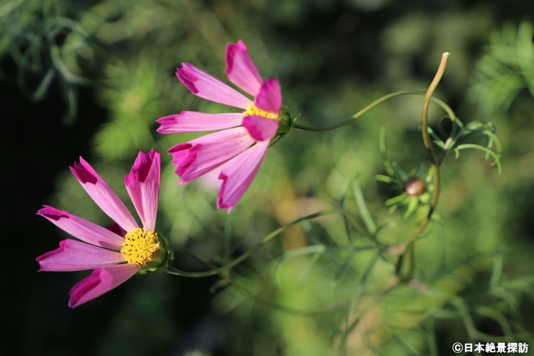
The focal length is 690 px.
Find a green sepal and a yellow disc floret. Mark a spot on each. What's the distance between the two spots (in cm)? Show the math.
Green sepal: at (159, 257), depth: about 24.9 cm
Yellow disc floret: at (140, 246), depth: about 24.9 cm
Offset in the image plane: about 0.8 cm
Depth offset = 24.9 - 24.9 = 0.0 cm
Distance = sqrt(offset in the image plane^2 + depth offset^2) = sqrt(0.8^2 + 0.0^2) = 0.8 cm
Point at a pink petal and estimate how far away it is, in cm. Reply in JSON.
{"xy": [198, 121], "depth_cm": 24.8}
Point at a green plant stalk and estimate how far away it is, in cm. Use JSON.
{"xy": [434, 167], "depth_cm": 23.6}
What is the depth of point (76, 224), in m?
0.252
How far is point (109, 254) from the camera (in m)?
0.261
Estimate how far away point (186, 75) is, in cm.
24.5
